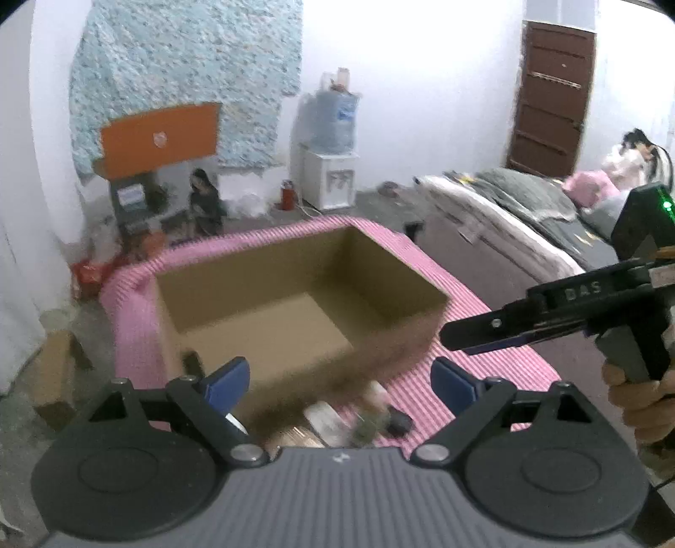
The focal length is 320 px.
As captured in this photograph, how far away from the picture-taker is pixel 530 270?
0.657m

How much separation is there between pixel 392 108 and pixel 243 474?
236.1cm

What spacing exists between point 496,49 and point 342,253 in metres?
2.941

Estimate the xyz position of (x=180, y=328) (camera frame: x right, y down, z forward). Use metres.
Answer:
(-0.232, 0.060, 0.415)

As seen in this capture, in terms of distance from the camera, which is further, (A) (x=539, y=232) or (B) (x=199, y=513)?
(A) (x=539, y=232)

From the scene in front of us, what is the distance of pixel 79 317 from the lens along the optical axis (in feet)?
3.348

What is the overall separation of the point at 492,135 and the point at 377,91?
1438mm

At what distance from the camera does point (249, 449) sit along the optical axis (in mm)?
60

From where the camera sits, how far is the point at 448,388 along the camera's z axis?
12.1 cm

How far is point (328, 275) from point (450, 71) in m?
2.406

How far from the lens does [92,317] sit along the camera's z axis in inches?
40.86

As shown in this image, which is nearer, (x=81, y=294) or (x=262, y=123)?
(x=81, y=294)

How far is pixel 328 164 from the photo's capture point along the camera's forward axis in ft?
5.830

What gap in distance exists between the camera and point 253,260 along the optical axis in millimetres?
430

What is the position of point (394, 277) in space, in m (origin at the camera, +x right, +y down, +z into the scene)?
(0.075, -0.013, 0.427)

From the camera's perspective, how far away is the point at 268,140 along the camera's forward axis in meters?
1.745

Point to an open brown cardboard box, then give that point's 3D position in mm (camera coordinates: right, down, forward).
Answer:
[295,312], at (-68, 39, 483)

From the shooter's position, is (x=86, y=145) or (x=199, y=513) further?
(x=86, y=145)
